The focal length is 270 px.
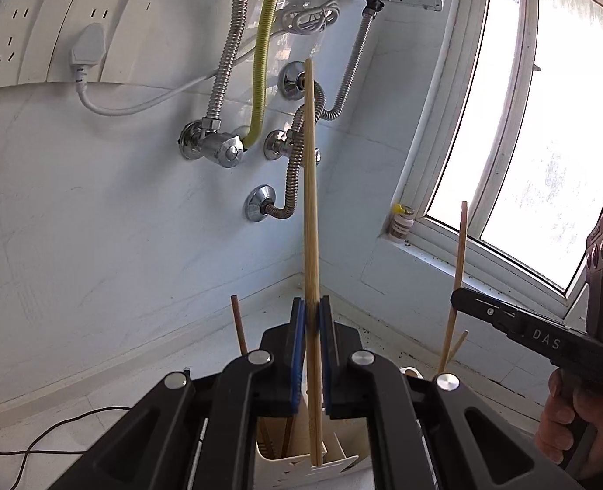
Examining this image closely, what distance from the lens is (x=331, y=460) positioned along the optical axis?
9.57 inches

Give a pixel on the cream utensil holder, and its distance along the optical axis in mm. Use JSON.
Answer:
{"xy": [307, 469], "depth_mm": 197}

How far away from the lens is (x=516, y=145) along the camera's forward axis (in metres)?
0.444

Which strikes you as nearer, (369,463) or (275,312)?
(369,463)

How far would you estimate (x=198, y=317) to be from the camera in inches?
17.48

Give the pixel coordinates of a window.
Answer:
[551,146]

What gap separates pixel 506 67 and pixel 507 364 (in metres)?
0.693

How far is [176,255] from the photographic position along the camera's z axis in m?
0.347

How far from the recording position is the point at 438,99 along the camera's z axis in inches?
18.60

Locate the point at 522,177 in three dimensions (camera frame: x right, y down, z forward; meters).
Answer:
(0.515, -0.157, 0.456)

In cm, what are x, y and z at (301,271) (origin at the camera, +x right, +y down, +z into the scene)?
(0.0, 7.0, 70.2)

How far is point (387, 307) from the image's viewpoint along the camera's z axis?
0.584 metres

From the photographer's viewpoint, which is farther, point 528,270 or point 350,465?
point 528,270

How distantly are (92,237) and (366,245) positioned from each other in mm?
516

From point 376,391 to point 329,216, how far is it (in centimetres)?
57.3

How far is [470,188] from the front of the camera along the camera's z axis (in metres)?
0.517

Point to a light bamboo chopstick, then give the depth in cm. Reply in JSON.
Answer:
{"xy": [310, 211], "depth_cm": 13.0}

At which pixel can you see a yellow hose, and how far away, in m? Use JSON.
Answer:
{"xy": [261, 63], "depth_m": 0.244}

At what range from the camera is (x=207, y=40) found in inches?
8.58

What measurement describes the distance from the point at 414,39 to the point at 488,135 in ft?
0.891

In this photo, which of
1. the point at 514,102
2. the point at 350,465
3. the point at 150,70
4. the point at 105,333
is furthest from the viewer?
the point at 514,102
